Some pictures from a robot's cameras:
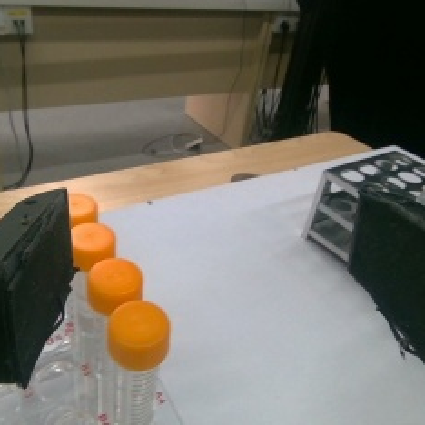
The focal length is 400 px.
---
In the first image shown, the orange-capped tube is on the left.
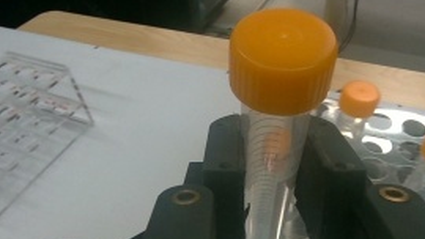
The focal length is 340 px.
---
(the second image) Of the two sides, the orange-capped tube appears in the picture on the right.
